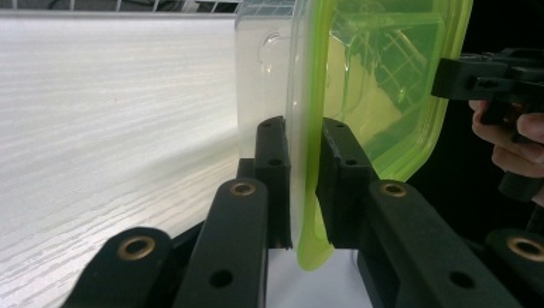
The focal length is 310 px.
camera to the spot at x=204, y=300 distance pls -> 4.6 cm.
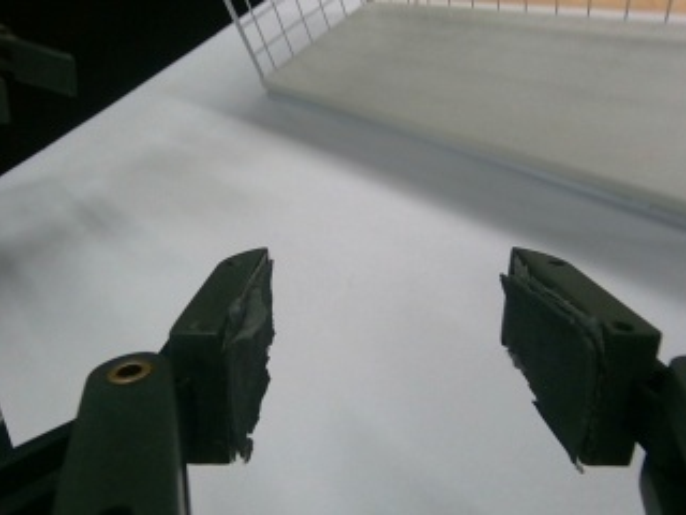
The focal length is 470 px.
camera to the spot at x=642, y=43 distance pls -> 30.0 cm.
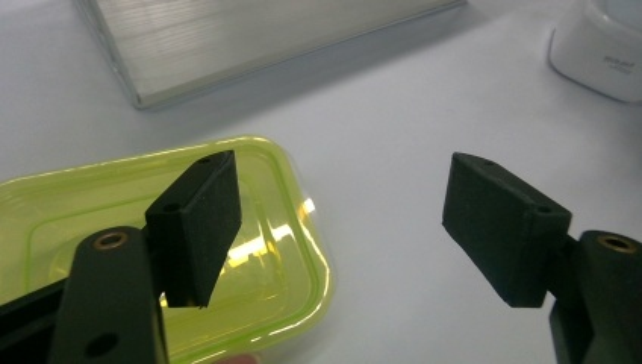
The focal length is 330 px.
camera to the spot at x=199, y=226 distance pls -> 7.6 cm.
